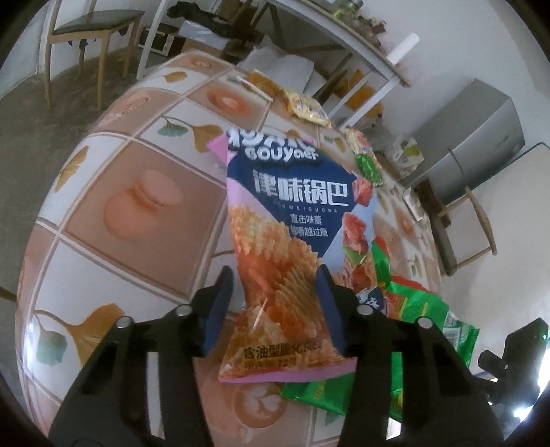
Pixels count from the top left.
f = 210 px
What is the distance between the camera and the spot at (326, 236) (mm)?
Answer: 143
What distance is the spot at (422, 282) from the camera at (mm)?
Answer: 305
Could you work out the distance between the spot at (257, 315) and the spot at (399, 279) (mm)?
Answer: 180
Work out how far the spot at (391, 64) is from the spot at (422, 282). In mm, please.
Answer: 702
